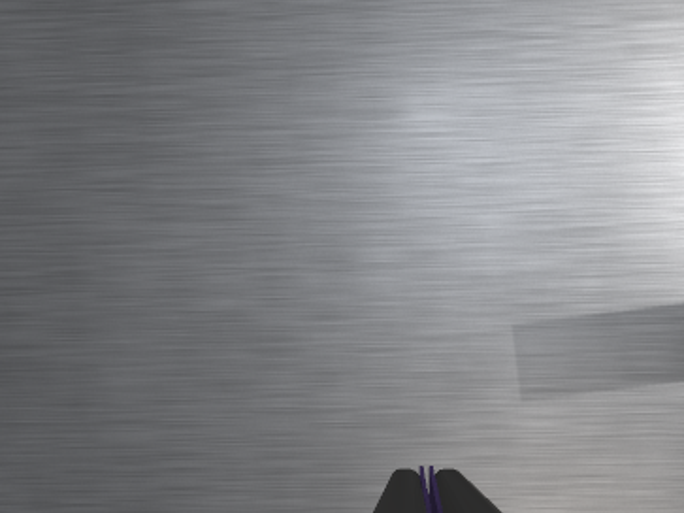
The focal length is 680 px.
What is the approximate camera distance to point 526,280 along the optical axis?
25.8 cm

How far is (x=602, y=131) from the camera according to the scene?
0.805 ft

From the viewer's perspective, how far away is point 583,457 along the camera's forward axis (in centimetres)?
27.0

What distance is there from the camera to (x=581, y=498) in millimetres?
273

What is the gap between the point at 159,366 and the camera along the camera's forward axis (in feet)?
0.896

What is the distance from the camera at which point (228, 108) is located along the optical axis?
0.252 m

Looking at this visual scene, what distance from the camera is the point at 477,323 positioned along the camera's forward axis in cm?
26.2

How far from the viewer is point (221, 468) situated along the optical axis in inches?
11.01
